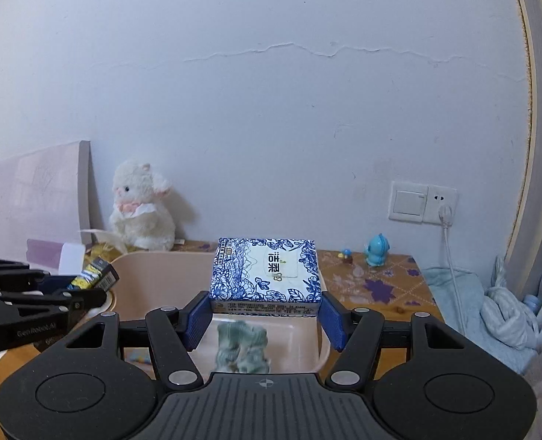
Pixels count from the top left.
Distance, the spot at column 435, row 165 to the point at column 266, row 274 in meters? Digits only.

0.554

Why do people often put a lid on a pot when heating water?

The lid keeps heat in, so the water boils faster.

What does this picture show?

Black gripper jaws hold a blue-and-white patterned object above a white bin on a wooden table, with a white stuffed toy and a pale wall behind.

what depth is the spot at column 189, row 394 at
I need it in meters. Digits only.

0.049

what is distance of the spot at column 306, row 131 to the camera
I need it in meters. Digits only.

0.552

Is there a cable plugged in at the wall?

Yes, a white one.

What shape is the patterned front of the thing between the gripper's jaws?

Roughly rectangular.

